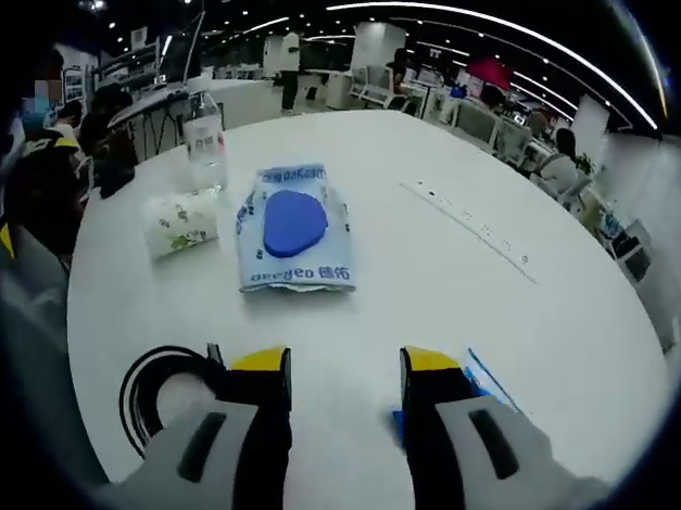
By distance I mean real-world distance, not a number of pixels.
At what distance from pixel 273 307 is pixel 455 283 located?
198 mm

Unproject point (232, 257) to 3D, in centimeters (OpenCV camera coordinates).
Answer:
(-11.6, 0.3, 23.0)

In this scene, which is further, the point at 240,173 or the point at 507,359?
the point at 240,173

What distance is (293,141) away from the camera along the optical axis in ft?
1.532

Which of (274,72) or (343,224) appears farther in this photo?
(274,72)

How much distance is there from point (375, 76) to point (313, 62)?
2.840 m

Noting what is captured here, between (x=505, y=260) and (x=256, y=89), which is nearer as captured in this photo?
(x=505, y=260)

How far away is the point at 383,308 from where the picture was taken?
0.210 metres

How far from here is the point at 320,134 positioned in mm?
518

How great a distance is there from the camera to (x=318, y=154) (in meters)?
0.425

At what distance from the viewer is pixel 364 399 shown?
15.0 cm

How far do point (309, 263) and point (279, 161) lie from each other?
0.863 feet

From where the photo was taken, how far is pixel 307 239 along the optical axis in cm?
24.4

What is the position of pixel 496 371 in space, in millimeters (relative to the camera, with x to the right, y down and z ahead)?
(154, 117, 166)

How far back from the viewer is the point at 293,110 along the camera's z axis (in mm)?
3356

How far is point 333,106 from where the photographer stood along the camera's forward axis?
3571mm

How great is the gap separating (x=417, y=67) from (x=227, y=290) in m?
4.011
